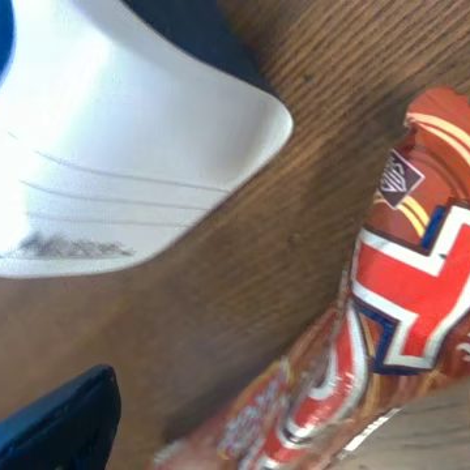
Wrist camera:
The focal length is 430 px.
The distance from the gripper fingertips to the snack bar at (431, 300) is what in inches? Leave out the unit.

1.4

